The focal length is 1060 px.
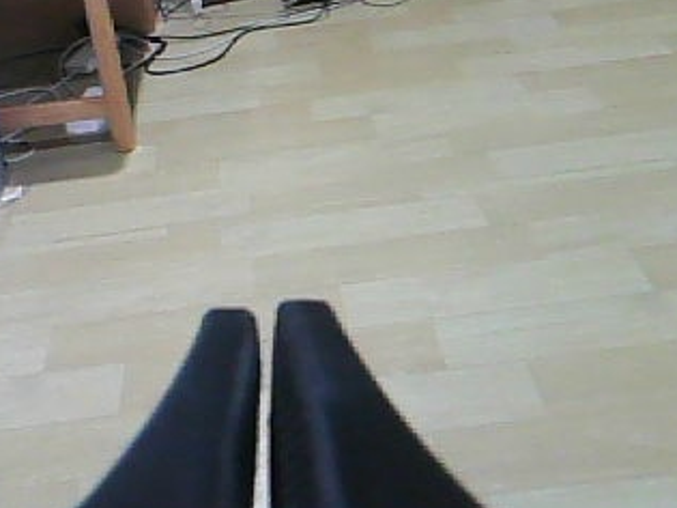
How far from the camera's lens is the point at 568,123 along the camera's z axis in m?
1.892

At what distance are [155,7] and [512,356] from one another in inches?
79.56

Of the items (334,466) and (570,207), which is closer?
(334,466)

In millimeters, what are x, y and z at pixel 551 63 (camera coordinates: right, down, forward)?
(499, -445, 2496)

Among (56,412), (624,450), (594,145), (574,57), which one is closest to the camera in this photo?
(624,450)

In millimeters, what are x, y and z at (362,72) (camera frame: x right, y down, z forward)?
(60, -440, 2565)

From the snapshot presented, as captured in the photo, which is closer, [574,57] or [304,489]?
[304,489]

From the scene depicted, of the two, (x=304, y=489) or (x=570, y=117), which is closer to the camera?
(x=304, y=489)

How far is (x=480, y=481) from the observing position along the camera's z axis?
119.9 cm

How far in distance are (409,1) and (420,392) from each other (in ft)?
6.121

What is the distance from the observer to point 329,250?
1.616m

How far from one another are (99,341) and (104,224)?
1.228 feet

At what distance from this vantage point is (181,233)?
1990 millimetres

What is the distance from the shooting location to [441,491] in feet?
0.281

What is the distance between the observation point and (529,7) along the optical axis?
2822 mm

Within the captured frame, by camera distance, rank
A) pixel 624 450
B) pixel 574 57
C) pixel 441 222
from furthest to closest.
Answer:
pixel 574 57 > pixel 441 222 > pixel 624 450

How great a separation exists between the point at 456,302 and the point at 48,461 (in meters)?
0.566

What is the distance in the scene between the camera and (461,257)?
5.144 feet

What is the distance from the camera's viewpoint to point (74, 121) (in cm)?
247.1

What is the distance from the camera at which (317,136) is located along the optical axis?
2.279 meters

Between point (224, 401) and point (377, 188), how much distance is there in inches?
66.00

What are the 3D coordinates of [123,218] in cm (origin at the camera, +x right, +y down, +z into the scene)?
(-41.8, -6.7, 205.9)

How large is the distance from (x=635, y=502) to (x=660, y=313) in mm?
328
